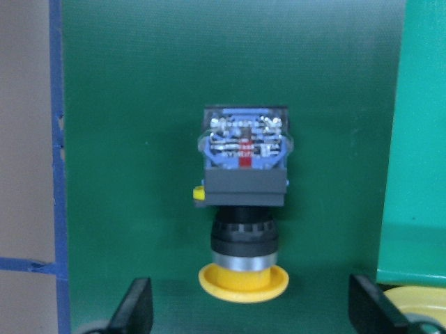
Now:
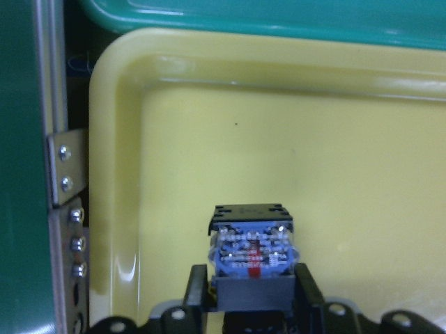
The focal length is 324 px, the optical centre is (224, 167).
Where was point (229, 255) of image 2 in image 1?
moved
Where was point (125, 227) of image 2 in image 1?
out of view
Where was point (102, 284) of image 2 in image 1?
out of view
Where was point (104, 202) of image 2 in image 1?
out of view
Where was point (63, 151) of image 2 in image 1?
out of view
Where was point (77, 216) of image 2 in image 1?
out of view
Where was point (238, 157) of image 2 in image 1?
out of view
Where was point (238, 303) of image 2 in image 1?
moved
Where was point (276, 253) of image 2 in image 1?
moved
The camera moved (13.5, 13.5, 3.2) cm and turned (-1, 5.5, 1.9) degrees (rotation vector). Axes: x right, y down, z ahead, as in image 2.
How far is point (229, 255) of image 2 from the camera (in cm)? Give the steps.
Same point in image 1: it moved, so can't triangulate
Depth by eye ≈ 14.4 cm
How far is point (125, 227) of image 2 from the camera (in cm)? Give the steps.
Same point in image 1: out of view, so can't triangulate
Depth by eye ≈ 20.3 cm
